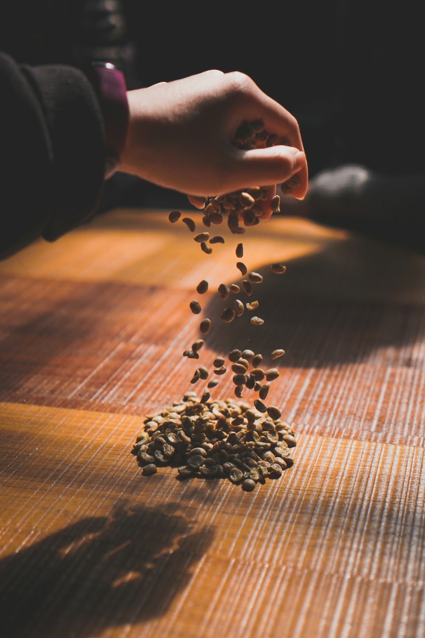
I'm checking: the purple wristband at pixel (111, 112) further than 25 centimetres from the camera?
Yes
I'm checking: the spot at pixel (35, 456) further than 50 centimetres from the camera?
Yes
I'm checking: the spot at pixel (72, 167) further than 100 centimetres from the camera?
No
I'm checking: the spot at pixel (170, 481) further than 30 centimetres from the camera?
Yes
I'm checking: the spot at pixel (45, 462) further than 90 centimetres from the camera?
No
